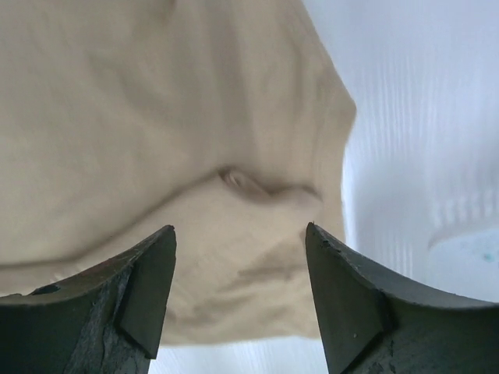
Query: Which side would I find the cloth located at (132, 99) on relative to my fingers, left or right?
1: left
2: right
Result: 1: left
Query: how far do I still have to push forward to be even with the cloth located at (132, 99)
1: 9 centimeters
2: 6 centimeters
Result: 1: 9 centimeters
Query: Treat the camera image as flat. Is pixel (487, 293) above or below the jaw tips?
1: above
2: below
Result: 2: below
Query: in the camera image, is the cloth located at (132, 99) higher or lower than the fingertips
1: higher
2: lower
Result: 1: higher
